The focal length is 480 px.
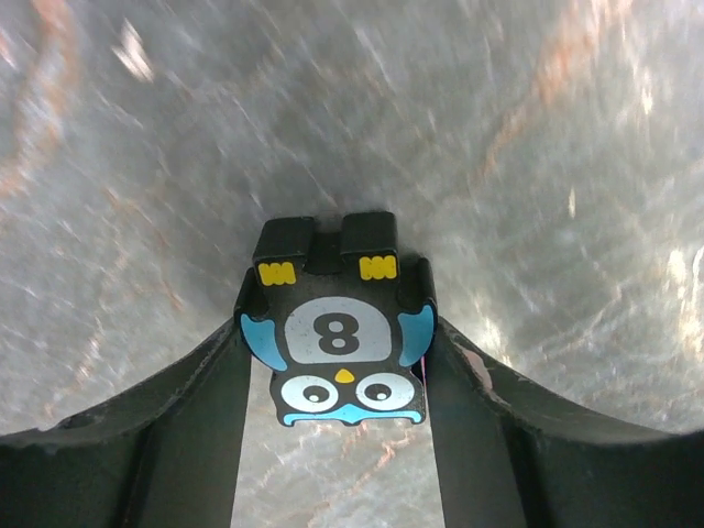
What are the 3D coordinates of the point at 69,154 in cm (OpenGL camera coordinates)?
(-7.2, 2.8, -11.9)

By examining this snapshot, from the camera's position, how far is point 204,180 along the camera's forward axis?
123mm

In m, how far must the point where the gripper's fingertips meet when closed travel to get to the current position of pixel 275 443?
0.075

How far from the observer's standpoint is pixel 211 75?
10.7cm

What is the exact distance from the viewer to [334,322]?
126 mm

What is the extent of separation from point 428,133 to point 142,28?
6.8 centimetres

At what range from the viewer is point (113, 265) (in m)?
0.140

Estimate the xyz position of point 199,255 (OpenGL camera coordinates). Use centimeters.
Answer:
(-4.4, 0.2, -13.8)

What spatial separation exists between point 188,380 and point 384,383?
0.207ft

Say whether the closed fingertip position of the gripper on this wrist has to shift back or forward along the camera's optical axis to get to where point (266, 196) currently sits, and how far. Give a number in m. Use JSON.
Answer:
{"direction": "back", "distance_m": 0.023}

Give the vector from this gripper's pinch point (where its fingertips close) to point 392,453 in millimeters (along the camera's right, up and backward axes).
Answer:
(21, -60, -47)

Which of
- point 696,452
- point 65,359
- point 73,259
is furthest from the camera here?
point 65,359

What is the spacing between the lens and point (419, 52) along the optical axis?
10.4cm

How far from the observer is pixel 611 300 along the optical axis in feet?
0.478

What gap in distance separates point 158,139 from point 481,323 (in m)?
0.108

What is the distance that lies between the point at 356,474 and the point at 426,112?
6.26 inches

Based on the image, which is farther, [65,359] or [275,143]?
[65,359]

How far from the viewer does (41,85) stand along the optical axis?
109 millimetres

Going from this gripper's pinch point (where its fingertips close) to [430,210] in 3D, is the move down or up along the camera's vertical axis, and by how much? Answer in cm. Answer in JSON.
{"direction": "up", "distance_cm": 3.3}

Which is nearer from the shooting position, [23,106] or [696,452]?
[696,452]

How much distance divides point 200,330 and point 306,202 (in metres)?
0.061

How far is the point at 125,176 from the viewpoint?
4.83 inches

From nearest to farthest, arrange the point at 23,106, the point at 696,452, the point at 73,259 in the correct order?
1. the point at 696,452
2. the point at 23,106
3. the point at 73,259

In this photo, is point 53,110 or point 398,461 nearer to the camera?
point 53,110

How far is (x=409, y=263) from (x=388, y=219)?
0.065 ft

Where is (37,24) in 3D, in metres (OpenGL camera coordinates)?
(-0.068, 0.052, -0.101)

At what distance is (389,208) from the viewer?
12.8cm
